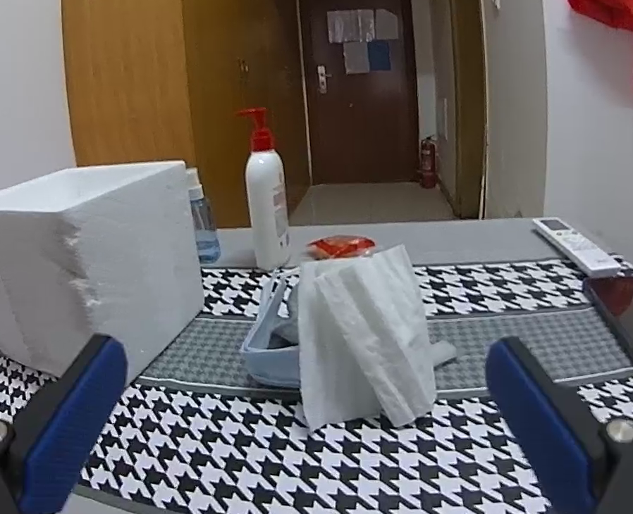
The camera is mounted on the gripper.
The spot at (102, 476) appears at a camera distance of 9.4 inches.
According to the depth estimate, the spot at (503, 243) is 22.1 inches from the camera.
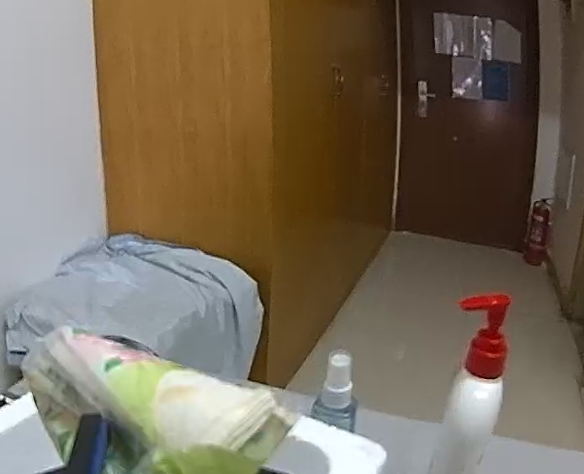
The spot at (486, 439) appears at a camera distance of 12.4 inches.
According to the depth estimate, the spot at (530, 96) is 131.6 inches from the camera.
